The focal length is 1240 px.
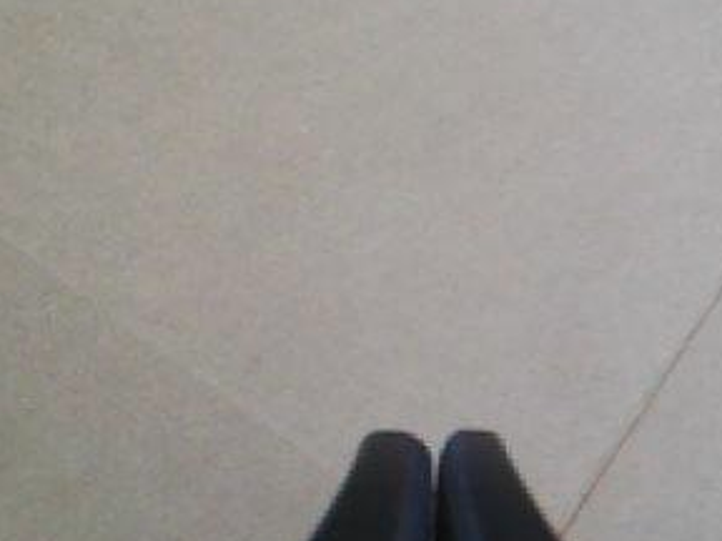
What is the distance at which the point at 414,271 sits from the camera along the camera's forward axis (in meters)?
0.262

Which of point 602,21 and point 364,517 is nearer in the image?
point 364,517

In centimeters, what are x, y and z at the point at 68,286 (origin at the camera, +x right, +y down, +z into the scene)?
(-6.3, 0.3, 27.1)

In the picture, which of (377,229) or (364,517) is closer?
(364,517)

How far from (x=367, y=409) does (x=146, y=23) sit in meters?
0.112

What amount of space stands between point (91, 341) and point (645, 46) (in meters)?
0.139

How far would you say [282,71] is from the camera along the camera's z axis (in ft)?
0.941

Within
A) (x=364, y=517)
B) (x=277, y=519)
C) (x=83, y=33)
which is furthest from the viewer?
(x=83, y=33)

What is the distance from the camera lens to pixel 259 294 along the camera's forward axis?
0.867ft

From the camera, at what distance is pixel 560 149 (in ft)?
0.886

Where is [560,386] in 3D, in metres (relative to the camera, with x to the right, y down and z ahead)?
(0.040, 0.023, 0.248)

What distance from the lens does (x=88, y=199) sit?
27.9 centimetres

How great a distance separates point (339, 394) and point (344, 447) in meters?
0.011

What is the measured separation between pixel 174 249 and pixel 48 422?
4.4 cm

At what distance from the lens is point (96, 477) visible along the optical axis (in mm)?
253

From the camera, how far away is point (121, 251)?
273mm

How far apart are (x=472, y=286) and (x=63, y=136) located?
0.102 metres

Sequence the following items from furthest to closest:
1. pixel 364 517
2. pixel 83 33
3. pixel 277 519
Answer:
pixel 83 33 → pixel 277 519 → pixel 364 517

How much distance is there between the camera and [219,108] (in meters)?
0.285

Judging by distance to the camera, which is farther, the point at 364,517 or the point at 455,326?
the point at 455,326

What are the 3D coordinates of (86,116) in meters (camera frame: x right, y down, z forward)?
(-0.063, -0.036, 0.288)

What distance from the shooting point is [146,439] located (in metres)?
0.255

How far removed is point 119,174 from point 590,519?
0.128 m
